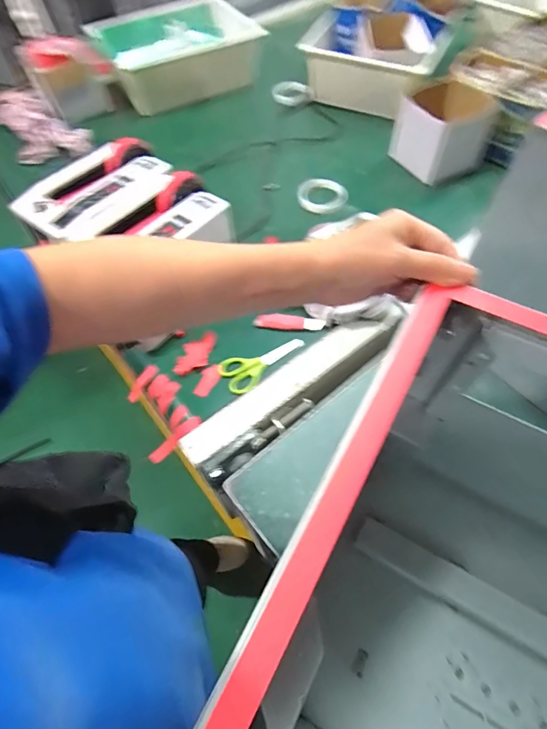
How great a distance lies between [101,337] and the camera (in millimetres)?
286

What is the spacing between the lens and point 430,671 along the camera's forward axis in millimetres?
417

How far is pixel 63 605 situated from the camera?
0.796 feet

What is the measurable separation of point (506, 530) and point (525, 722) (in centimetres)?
17.6

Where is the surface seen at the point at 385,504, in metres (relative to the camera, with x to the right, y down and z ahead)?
(0.134, 0.167, 0.484)

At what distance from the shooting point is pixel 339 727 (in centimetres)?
39.9

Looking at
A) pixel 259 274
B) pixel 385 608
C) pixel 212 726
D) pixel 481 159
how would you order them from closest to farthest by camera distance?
pixel 212 726 < pixel 259 274 < pixel 385 608 < pixel 481 159

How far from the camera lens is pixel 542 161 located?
39.6 centimetres

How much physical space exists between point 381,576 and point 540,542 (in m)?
0.181

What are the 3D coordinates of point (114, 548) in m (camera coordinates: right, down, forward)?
(-0.149, 0.172, 0.379)

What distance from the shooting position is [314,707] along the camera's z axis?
0.409m

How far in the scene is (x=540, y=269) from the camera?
0.468m

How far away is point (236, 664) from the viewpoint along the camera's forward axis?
173 mm

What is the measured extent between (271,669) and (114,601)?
19.4 cm

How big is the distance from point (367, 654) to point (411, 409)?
0.265 m

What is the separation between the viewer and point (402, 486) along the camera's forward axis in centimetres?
48.8

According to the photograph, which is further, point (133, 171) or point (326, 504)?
point (133, 171)

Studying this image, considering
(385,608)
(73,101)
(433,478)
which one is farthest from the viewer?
(73,101)

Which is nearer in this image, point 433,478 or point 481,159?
point 433,478

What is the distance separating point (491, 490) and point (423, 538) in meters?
0.097

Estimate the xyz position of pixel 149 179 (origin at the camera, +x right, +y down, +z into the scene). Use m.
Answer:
(-0.194, -0.289, 0.633)

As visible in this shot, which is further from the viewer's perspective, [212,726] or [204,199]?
[204,199]

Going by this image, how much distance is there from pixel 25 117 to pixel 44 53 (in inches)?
5.54
